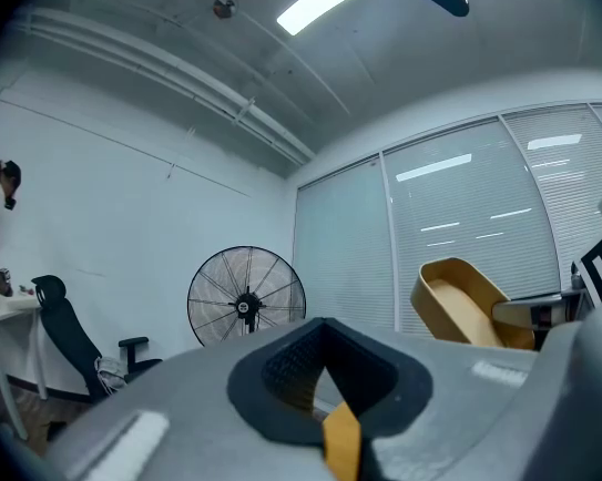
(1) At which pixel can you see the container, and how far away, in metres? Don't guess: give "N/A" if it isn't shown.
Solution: 465,303, 0.17 m
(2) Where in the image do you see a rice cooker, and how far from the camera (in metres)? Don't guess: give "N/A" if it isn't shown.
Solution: N/A
